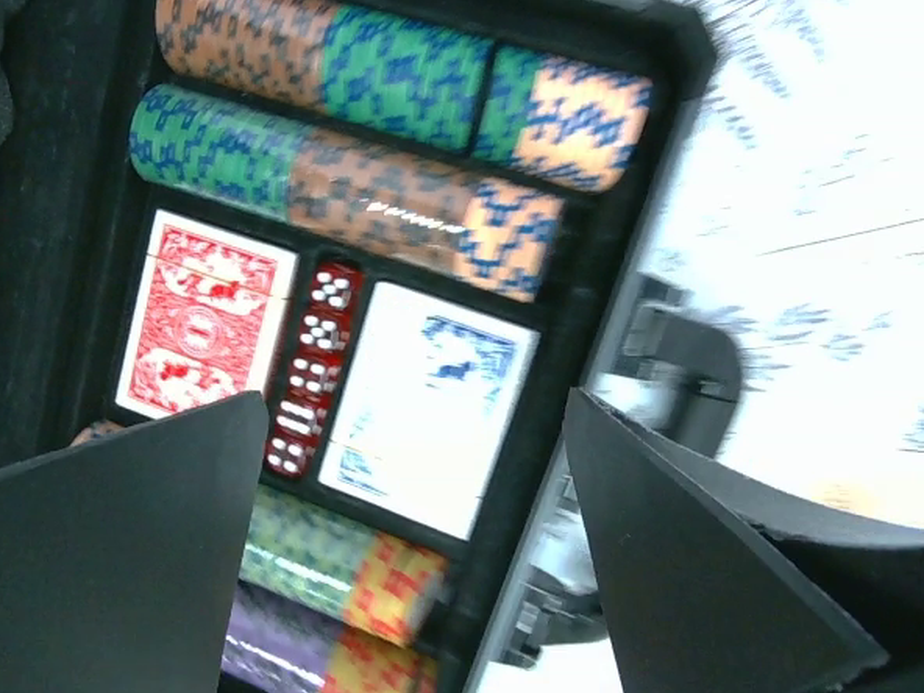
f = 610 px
Query: In this image, how far are the gripper's fingertips from the black case at pixel x=69, y=202?
Result: 17.5 cm
